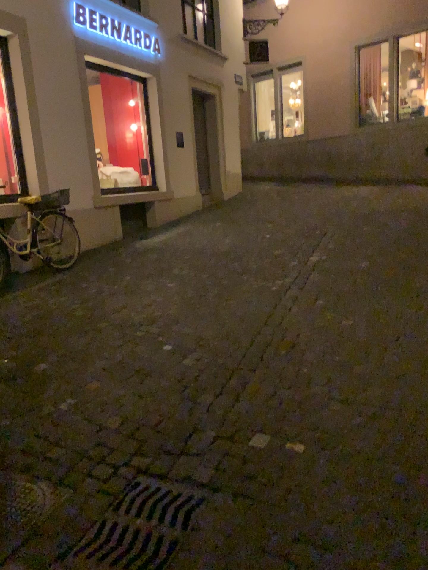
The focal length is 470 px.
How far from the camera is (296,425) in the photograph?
238 cm

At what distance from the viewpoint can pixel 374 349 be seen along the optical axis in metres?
3.08

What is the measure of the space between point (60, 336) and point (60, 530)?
204 cm

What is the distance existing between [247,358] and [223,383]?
357 mm

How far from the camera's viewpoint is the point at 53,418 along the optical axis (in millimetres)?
2635

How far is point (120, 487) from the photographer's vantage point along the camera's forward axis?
210 centimetres

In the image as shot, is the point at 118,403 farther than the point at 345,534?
Yes

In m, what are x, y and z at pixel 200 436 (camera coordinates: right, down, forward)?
(-0.06, 0.81, 2.41)

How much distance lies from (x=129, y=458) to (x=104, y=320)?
1892 millimetres

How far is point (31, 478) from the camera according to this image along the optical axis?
7.19ft

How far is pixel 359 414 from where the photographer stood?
7.82ft

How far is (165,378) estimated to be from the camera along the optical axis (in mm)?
3037

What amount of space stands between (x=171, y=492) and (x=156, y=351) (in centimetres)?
145

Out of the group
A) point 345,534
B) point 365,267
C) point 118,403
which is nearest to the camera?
point 345,534

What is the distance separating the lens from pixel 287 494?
1921 mm

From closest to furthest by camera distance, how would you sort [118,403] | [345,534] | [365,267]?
[345,534] < [118,403] < [365,267]

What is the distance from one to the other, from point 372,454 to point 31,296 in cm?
372

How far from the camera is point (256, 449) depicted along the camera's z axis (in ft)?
7.34

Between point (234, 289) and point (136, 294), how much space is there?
97 cm

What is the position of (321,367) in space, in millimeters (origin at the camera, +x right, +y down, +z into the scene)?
(674, 554, 2941)

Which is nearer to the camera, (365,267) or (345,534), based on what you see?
(345,534)

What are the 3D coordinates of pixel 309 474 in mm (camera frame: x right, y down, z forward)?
(414, 837, 2014)
